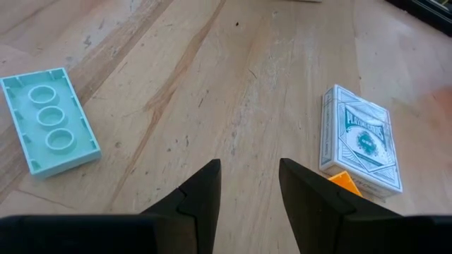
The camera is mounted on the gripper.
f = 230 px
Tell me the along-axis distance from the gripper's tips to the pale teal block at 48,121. 2.5 centimetres
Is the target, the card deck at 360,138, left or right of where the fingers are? right
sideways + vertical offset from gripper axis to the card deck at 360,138 10.4 centimetres right; 2.1 centimetres down
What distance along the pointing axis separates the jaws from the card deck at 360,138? 8.4 centimetres
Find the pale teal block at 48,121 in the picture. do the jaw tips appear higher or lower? lower
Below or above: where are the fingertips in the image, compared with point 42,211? above
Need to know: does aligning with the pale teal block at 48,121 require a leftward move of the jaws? yes
